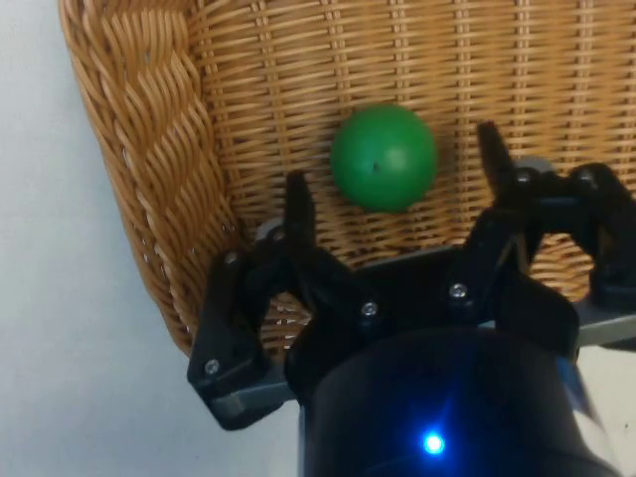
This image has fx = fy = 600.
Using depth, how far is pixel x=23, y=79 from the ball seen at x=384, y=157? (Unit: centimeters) 17.0
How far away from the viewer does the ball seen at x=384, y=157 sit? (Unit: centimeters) 24.9
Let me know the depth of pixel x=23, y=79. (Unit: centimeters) 27.9
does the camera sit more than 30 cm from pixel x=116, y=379 Yes.
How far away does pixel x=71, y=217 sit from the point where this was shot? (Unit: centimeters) 31.1
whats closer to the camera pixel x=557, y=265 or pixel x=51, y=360 pixel x=557, y=265
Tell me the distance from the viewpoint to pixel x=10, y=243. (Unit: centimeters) 31.8
